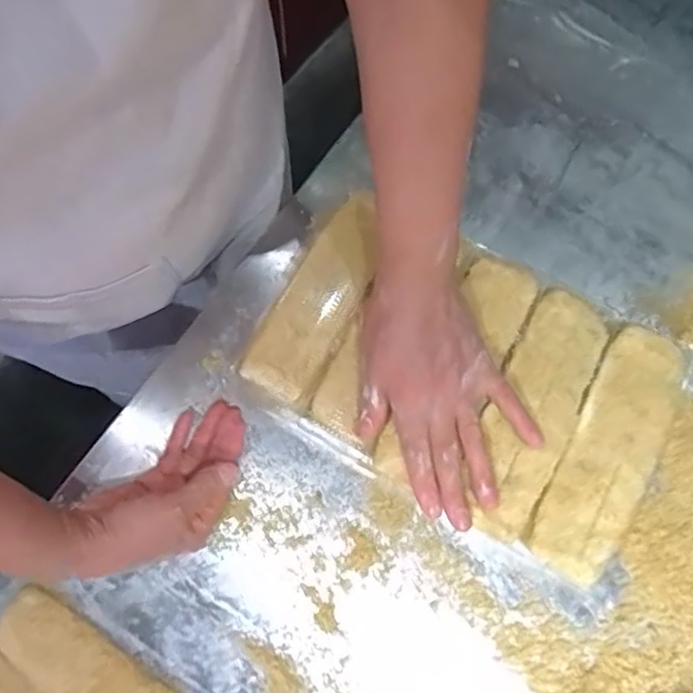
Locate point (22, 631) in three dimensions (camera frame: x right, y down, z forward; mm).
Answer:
(-253, 221, 505)

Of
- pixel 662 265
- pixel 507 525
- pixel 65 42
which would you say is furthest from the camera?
pixel 662 265

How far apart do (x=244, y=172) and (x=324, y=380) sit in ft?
0.56

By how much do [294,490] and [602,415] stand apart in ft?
0.82

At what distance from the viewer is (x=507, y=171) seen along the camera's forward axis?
617 mm

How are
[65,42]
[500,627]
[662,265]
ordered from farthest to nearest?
[662,265] → [500,627] → [65,42]

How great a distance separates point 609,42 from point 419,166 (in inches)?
15.26

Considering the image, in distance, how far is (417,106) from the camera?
1.287ft

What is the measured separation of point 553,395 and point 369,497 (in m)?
0.17

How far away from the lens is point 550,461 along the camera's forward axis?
1.571 feet

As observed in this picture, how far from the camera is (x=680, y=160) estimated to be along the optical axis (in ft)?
2.06

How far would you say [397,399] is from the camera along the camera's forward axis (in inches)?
18.38

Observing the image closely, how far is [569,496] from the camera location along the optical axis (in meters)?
0.47

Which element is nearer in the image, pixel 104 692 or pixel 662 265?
pixel 104 692

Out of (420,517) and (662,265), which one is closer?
(420,517)

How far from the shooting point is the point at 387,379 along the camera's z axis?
467mm

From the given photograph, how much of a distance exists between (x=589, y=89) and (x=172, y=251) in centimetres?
47.3

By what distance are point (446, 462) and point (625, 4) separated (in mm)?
526

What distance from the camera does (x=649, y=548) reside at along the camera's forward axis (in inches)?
21.01

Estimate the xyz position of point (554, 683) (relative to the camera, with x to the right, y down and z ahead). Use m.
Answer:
(0.156, 0.252, 0.510)

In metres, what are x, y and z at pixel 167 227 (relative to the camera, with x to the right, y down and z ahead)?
(-0.119, -0.079, 0.416)

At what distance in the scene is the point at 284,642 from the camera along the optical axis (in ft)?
1.70

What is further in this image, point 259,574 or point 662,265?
point 662,265
